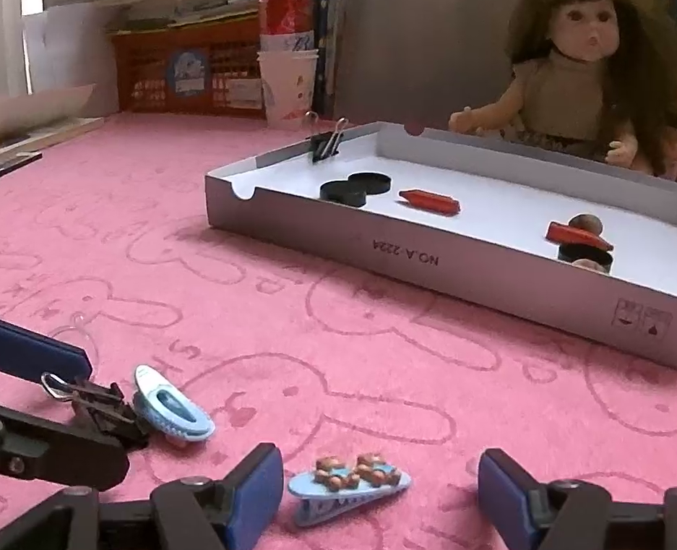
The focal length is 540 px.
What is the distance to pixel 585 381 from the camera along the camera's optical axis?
0.208 meters

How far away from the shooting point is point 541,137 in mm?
496

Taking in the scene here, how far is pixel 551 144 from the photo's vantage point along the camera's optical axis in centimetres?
48.8

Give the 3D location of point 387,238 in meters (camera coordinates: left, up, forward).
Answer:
(-0.025, 0.019, 0.277)

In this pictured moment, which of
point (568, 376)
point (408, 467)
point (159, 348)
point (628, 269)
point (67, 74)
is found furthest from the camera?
point (67, 74)

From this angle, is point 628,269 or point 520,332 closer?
point 520,332

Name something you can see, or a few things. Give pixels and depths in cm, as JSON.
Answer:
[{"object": "bear hair clip", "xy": [350, 490], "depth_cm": 14.7}]

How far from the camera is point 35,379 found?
0.600ft

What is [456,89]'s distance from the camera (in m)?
0.595

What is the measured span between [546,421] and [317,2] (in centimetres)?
62.7

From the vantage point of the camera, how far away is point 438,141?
0.480 meters

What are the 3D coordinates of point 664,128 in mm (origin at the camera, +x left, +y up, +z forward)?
(-299, 145, 425)

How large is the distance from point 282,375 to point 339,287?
0.075 meters

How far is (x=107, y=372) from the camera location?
0.217m

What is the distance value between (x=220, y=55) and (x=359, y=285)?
0.597 metres

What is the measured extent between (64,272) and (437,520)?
0.866 ft

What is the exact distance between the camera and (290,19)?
0.595 m

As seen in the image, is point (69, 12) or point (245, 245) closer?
point (245, 245)
